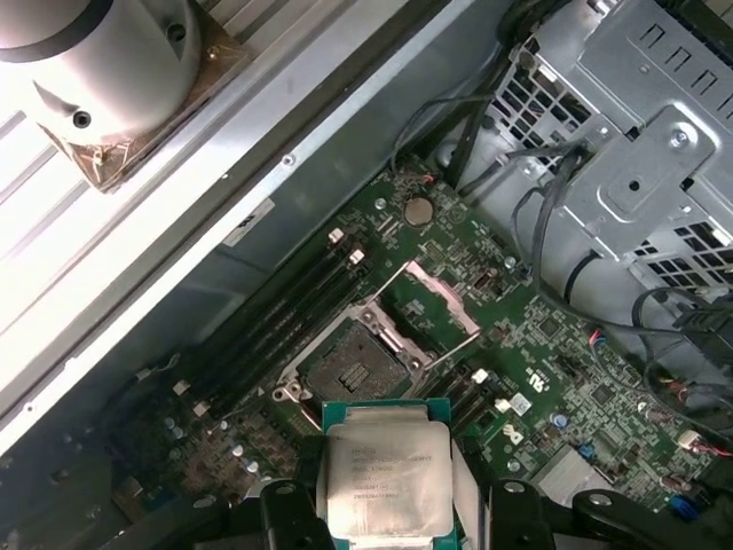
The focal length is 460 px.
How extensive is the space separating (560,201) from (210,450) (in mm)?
278

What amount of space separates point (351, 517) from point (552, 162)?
0.895ft

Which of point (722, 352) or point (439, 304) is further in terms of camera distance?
point (439, 304)

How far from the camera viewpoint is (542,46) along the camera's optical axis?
0.824 feet

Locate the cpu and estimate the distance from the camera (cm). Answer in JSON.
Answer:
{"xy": [385, 477], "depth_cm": 15.5}

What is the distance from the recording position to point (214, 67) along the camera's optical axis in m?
0.351

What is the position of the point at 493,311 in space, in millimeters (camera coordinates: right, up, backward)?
(91, -22, -320)

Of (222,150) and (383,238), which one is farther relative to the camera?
(222,150)

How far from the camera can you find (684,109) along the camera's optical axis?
0.244 m

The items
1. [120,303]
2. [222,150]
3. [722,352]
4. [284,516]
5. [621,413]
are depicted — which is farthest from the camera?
[222,150]

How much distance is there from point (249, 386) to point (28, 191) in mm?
243

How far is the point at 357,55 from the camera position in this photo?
0.587 feet

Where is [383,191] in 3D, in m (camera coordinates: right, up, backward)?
(0.014, 0.063, -0.328)

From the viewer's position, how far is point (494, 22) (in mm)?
263

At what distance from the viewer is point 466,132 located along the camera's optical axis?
33.6 centimetres

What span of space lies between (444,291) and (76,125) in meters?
0.291

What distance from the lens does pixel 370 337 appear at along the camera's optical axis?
316 mm

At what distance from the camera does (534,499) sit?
4.15 inches
